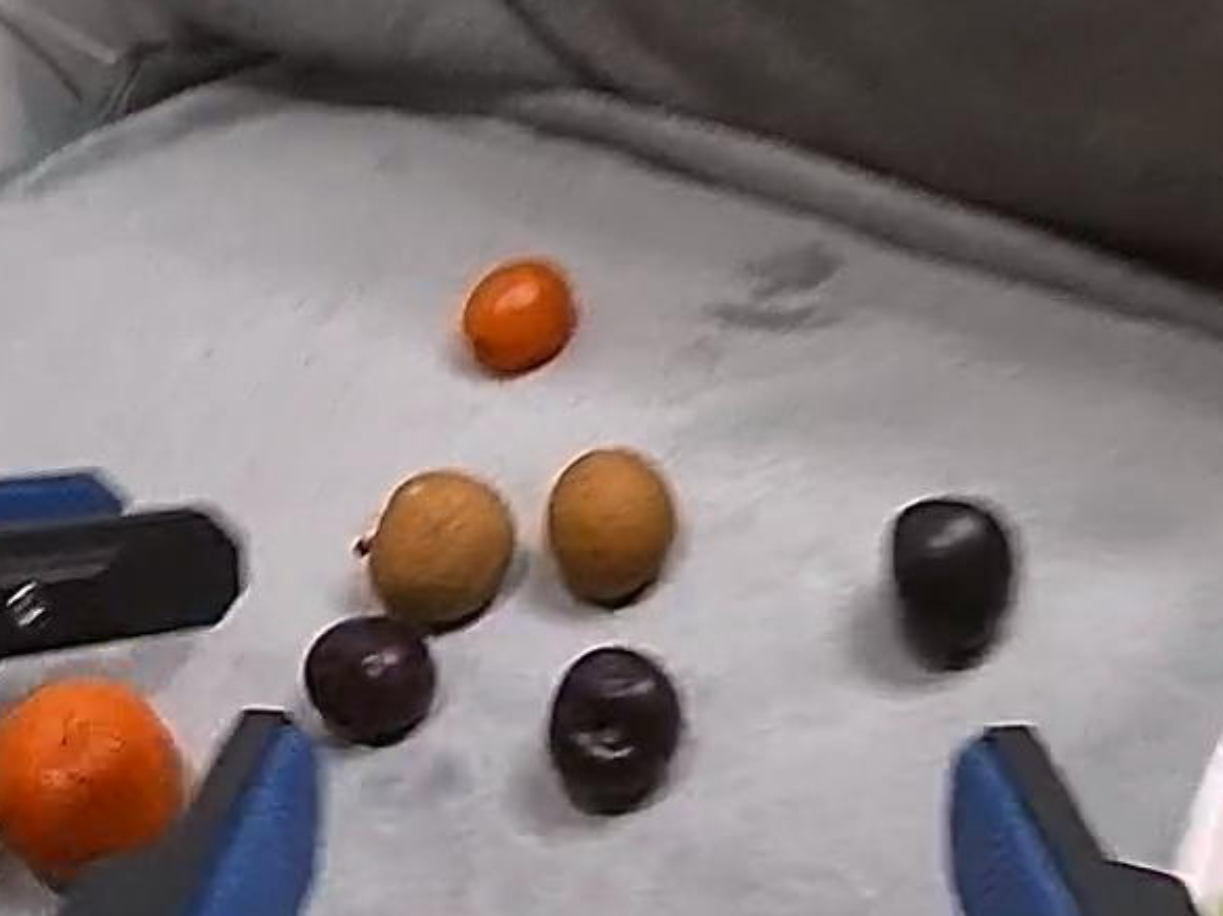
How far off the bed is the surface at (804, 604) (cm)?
0.0 centimeters
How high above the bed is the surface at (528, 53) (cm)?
2.1 centimeters
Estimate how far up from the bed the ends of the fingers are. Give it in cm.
7.5 centimeters
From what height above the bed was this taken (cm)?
18.9 centimeters
